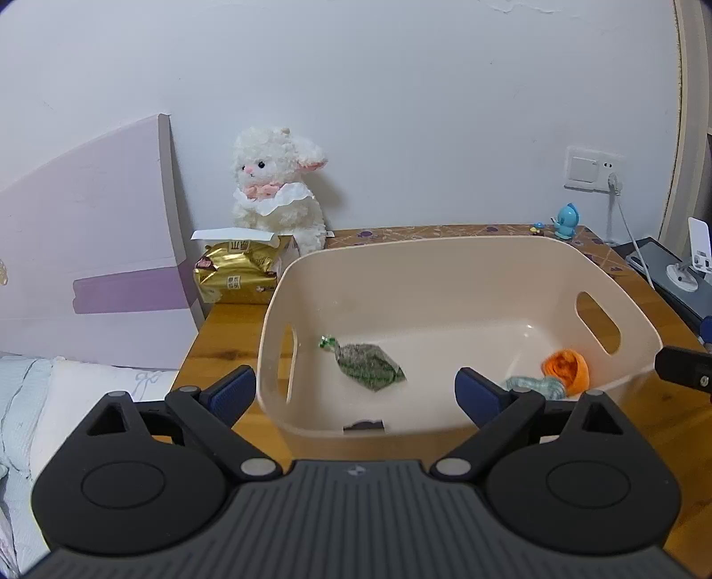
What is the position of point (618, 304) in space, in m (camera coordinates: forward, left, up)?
(0.231, -0.236, -0.012)

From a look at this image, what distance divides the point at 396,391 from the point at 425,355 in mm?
58

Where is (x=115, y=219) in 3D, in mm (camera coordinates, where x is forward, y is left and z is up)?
(530, 488, 144)

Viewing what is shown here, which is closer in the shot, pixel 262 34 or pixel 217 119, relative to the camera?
pixel 262 34

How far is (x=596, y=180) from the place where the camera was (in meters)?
0.567

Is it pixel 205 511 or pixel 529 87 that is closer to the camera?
pixel 205 511

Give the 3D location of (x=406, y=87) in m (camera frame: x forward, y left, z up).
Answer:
(0.496, -0.086, 0.354)

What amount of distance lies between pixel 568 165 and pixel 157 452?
757mm

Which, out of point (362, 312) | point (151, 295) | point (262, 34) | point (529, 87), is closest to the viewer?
point (362, 312)

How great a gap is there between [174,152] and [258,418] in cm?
53.6

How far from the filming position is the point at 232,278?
443mm

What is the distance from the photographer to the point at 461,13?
1.339ft

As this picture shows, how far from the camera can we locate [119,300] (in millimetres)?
602

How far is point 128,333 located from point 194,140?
0.459 meters

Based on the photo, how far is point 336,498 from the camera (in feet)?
0.170

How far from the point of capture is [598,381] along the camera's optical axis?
9.80 inches

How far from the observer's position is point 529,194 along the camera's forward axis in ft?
1.976

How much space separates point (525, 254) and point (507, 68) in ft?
1.318

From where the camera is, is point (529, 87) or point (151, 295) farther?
point (151, 295)

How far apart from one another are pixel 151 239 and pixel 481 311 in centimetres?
58.2

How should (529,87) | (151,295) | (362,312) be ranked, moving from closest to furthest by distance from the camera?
(362,312) → (529,87) → (151,295)

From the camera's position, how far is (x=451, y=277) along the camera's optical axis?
1.125 feet

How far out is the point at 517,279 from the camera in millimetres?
345
